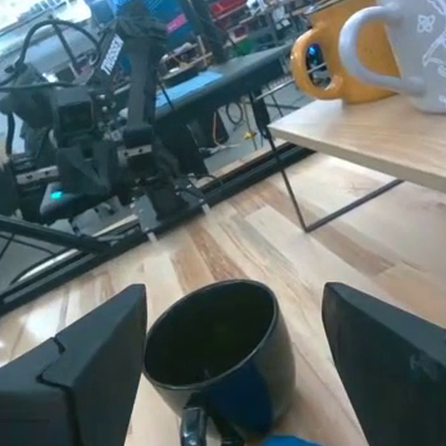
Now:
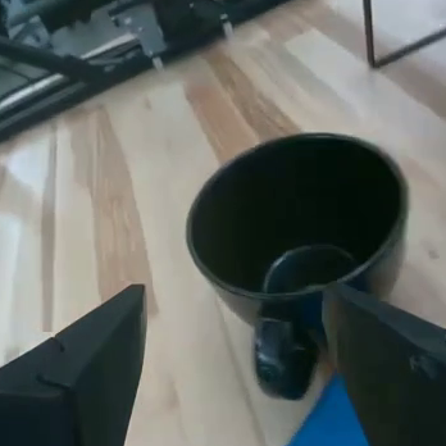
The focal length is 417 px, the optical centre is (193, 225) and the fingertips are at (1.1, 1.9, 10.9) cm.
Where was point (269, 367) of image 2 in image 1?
out of view
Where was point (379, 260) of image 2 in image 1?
[263, 349]
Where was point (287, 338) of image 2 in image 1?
[203, 423]
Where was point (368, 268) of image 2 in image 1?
[255, 353]
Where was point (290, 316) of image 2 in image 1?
[208, 405]
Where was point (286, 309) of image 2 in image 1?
[205, 398]
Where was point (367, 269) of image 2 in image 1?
[255, 354]
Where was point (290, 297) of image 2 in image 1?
[208, 385]
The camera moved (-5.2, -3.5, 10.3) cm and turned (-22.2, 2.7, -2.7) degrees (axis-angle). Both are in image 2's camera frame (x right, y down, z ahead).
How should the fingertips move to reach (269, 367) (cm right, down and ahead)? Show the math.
Same point in image 1: out of view, so can't triangulate
Depth ~ 19.1 cm
Right of the camera = (x - centre x) * depth / focal length = (269 - 193) * 19.1 / 417 = 3.5 cm
Down from the camera = (y - centre y) * depth / focal length = (367 - 225) * 19.1 / 417 = 6.5 cm
Offset = (right, down, depth) - fingertips = (3.5, 6.5, 19.1) - (1.1, 1.9, 10.9) = (2.4, 4.6, 8.2) cm
Between the fingers? no
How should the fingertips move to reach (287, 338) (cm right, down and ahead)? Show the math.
Same point in image 1: (203, 423)
Lens distortion: small
Corrected for the turn = (203, 423) rotated by (22.2, -2.7, 2.7) degrees = (178, 248)
Shift in x = 178 - 287 = -109 px
Pixels from centre = 178 - 193 = -15 px
Depth = (focal length * move right - pixels from centre * move ahead) / shift = (417 * (-5.2) - (-15) * 10.3) / (-109) = (-2168.4 - (-154.5)) / (-109) = -2013.9 / (-109) = 18.5 cm
Right of the camera = (x - centre x) * depth / focal length = (287 - 193) * 18.5 / 417 = 4.2 cm
Down from the camera = (y - centre y) * depth / focal length = (338 - 225) * 18.5 / 417 = 5.0 cm
Offset = (right, down, depth) - fingertips = (4.2, 5.0, 18.5) - (1.1, 1.9, 10.9) = (3.1, 3.1, 7.6) cm
Between the fingers? no
